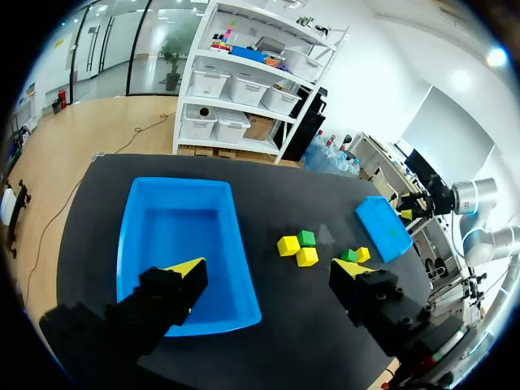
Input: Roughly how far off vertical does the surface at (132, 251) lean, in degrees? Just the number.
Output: 5
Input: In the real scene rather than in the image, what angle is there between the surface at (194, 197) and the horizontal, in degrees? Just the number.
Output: 90
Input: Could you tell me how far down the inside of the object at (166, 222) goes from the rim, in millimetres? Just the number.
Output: 72
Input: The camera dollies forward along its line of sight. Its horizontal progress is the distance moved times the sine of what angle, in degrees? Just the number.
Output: 48
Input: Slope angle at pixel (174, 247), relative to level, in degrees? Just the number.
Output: 0
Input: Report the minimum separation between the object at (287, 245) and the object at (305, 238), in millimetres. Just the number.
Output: 14
